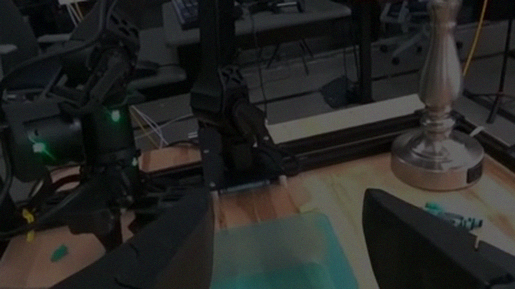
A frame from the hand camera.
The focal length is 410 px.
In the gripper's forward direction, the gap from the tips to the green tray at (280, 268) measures 11.5 inches.
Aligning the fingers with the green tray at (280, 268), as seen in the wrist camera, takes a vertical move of 10.0 inches down.
